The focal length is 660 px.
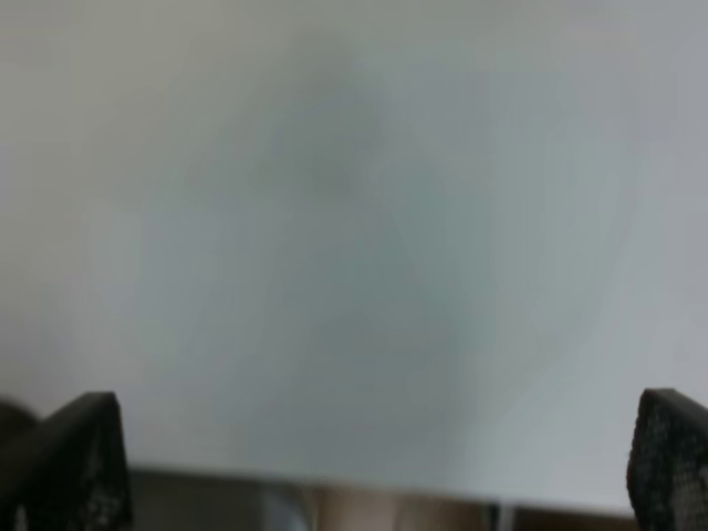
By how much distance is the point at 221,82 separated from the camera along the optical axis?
30.9cm

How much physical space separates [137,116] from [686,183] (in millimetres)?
248

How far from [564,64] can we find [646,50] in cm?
3.6

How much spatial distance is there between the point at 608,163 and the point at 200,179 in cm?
18.4

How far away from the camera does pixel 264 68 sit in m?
0.308

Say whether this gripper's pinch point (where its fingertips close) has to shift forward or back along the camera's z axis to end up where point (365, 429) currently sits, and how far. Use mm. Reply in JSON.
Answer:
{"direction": "forward", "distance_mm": 180}

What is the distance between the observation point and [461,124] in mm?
301

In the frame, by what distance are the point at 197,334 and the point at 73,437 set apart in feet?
0.684

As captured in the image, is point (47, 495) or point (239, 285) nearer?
point (47, 495)

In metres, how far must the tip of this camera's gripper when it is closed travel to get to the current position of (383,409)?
0.183

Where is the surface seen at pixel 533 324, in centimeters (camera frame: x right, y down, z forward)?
(8.1, 2.4, 29.7)

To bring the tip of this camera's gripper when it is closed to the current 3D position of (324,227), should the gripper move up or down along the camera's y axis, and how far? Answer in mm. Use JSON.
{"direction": "up", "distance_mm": 50}

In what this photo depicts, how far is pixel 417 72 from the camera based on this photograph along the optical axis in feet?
0.995

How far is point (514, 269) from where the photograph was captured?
29.7 cm

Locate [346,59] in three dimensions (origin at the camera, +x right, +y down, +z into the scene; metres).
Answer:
(-0.002, -0.096, 0.305)

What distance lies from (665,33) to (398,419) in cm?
20.8

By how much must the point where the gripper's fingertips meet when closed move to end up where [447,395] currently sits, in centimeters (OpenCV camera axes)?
(3.8, 2.5, 17.8)

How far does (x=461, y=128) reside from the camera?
301 millimetres

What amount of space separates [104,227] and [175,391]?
8.2cm

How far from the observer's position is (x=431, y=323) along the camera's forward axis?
0.300m

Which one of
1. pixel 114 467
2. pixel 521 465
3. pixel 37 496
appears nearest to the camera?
pixel 37 496

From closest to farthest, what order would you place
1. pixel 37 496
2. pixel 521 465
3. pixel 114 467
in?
pixel 37 496
pixel 114 467
pixel 521 465

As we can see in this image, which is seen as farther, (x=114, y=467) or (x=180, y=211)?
(x=180, y=211)

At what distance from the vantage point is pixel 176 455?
0.305 meters

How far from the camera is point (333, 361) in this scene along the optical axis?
0.302 m

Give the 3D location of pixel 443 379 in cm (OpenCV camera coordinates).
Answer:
(4.1, 4.9, 29.9)
